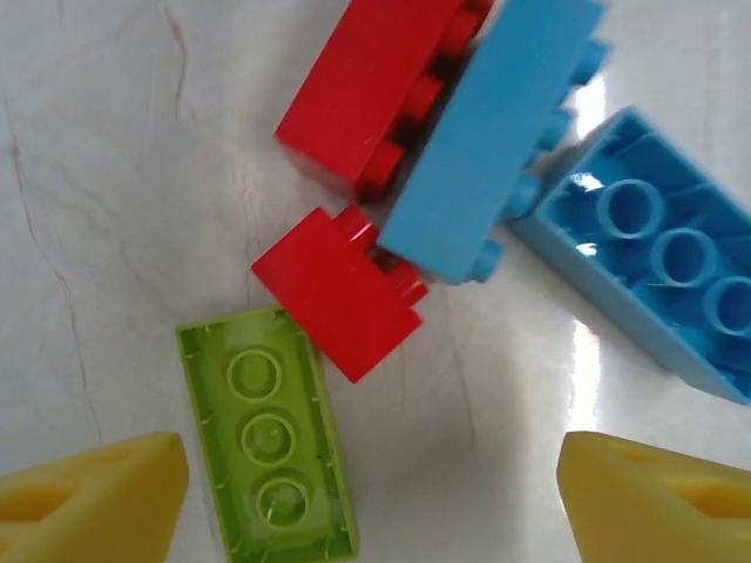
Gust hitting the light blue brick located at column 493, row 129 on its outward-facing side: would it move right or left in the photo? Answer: Left.
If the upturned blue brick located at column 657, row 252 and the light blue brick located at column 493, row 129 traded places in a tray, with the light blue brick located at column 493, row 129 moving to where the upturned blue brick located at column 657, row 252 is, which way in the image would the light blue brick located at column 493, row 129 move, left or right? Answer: Right.
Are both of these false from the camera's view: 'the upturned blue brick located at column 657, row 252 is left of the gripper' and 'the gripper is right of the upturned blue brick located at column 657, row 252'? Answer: Yes.
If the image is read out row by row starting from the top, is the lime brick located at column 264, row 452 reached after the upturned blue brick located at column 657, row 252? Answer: Yes.
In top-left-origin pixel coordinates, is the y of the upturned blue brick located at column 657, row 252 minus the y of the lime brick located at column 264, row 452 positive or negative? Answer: Negative.
